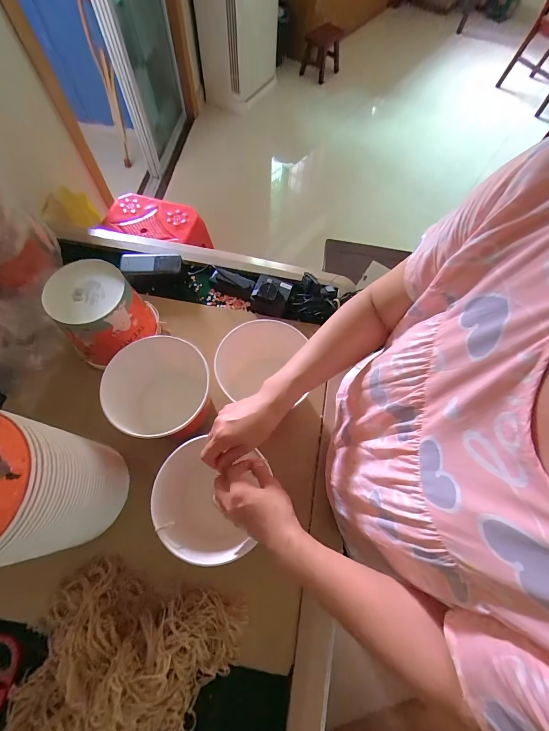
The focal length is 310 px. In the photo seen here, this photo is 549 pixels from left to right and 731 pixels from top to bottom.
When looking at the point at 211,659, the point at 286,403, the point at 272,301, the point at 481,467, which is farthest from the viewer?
the point at 272,301

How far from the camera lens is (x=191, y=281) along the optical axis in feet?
2.404

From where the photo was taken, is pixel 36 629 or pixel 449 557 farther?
pixel 36 629

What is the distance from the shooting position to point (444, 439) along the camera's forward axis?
26.3 centimetres

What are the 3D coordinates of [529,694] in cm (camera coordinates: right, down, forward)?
(16.1, 20.8, 19.8)

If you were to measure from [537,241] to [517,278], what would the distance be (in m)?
0.026

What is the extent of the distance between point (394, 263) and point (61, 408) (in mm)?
1179

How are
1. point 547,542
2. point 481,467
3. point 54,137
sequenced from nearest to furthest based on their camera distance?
1. point 547,542
2. point 481,467
3. point 54,137

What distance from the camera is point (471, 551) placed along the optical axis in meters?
0.228

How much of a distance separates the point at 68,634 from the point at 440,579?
0.482m

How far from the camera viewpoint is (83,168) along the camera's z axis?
1.238 meters

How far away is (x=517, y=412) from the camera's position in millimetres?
212

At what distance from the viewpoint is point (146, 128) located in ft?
6.758

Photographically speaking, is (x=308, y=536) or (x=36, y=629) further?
(x=36, y=629)

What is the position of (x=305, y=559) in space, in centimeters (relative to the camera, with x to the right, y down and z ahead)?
(3.3, 20.8, 33.6)

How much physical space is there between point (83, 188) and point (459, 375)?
157.3cm

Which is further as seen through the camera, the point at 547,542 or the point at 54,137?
the point at 54,137

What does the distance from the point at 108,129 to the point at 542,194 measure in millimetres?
2631

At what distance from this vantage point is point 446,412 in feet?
0.867

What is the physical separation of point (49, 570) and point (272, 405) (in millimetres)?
476

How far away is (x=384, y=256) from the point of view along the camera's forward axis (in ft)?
3.970

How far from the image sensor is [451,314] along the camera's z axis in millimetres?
285

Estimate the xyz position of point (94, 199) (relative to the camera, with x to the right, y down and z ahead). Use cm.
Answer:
(-76.6, -70.6, 133.1)
